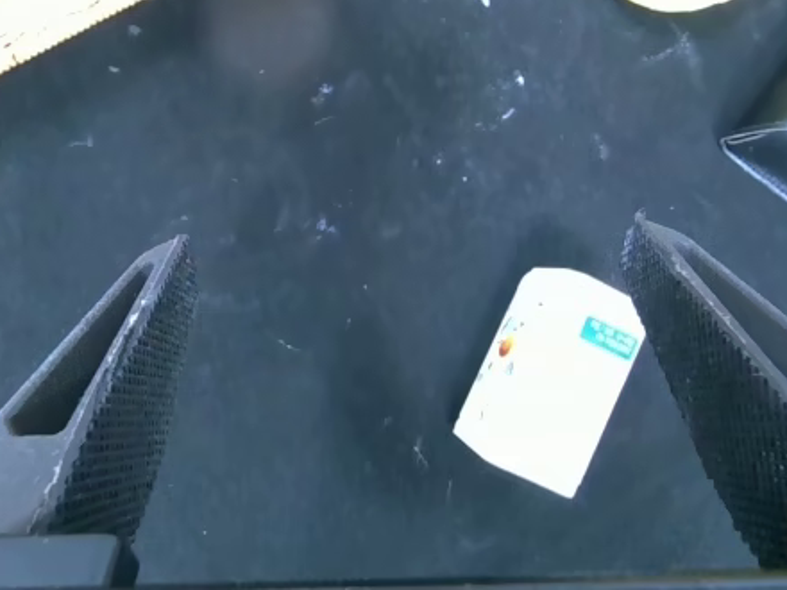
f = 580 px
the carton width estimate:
51 millimeters
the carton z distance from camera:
215 millimeters
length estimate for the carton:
78 millimeters
